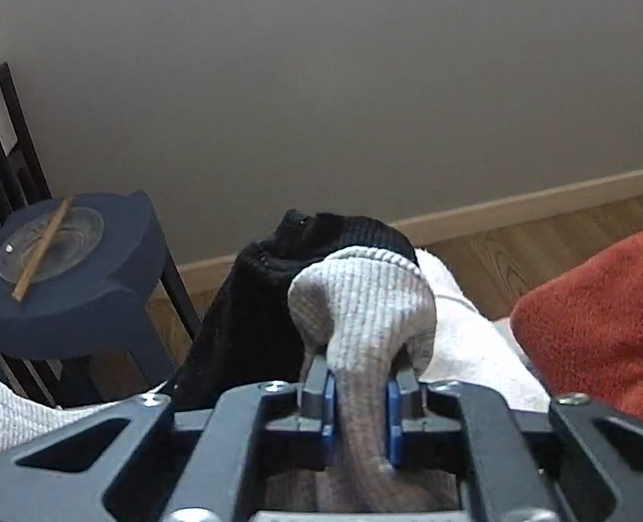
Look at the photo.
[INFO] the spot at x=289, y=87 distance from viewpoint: 1036 mm
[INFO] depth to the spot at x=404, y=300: 123 mm
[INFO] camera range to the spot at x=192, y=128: 1048 mm
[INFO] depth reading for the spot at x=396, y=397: 102 mm
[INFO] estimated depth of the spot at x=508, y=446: 73 mm
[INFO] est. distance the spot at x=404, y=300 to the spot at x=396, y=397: 27 mm
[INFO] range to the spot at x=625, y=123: 1193 mm
